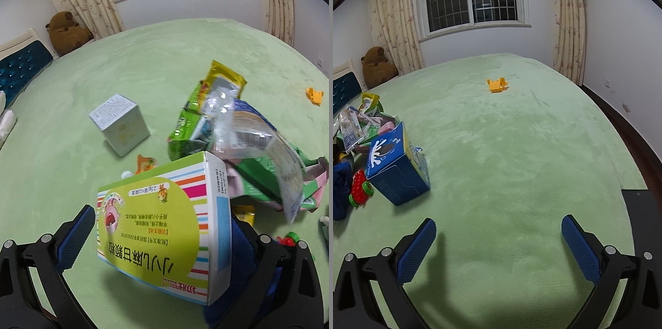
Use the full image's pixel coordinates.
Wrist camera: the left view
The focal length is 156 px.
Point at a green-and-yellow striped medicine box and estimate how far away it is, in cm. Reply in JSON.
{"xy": [155, 228], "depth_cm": 9.1}
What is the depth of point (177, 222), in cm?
8.1
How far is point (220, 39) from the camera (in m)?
0.449
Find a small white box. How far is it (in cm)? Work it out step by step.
Pixel: (121, 124)
Edges: (104, 136), (140, 109)
Size in pixels = √((140 − 104)² + (136 − 109)²) = 45 px
Physical size ≈ 5.6 cm
Distance = focal length × physical size ÷ size in pixels = 156 × 5.6 ÷ 45 = 19.4 cm
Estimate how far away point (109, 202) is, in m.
0.136
